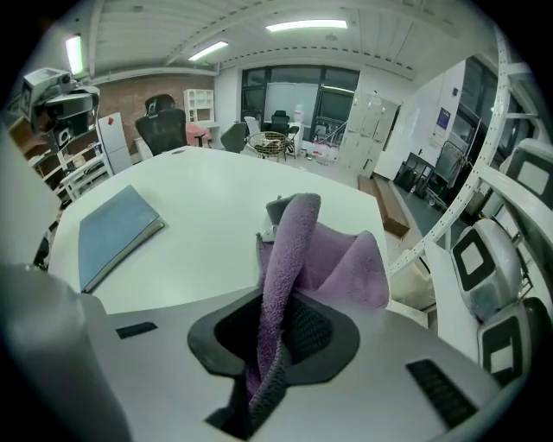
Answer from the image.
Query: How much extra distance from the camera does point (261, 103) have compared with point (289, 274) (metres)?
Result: 3.0 meters.
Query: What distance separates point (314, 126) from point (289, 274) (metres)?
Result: 4.1 meters.
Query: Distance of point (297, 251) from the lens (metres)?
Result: 0.1 meters.
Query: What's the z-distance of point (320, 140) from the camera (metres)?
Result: 3.1 meters.
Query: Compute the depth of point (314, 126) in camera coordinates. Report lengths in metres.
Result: 3.0 meters.
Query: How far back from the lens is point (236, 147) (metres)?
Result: 1.6 meters.
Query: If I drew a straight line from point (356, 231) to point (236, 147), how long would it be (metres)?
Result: 1.8 meters.
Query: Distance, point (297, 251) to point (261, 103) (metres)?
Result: 4.8 meters.
